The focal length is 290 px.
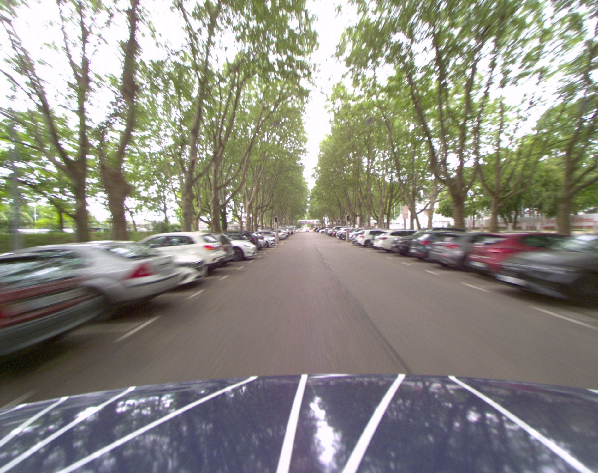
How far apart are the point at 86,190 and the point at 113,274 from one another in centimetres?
1848

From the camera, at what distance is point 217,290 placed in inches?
325

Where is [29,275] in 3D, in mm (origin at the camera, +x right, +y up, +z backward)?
(-3719, -538, -4079)

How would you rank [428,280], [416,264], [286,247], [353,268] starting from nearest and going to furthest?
[428,280] < [353,268] < [416,264] < [286,247]

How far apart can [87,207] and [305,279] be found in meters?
18.0

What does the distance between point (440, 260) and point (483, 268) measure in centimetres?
205

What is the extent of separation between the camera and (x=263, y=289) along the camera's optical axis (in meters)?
8.27

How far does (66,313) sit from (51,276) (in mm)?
631

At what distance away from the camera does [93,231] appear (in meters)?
24.4

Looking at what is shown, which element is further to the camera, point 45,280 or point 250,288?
point 250,288

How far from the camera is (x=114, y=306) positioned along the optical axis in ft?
16.8

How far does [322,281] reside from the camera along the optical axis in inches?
356

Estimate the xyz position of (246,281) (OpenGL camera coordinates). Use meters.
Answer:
(-1.71, -1.48, -9.53)

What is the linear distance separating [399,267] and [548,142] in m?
21.7

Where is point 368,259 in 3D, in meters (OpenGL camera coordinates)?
(3.72, -1.20, -15.11)

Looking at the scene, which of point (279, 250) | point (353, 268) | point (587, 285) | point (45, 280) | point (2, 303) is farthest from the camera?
point (279, 250)

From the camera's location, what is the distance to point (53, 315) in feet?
12.1

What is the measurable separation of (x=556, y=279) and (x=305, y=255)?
13089mm

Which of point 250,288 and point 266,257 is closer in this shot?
point 250,288

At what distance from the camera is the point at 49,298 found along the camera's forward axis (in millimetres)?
3676

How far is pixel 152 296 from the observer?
537 cm

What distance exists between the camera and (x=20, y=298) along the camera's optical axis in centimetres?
373

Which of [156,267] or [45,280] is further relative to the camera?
[156,267]
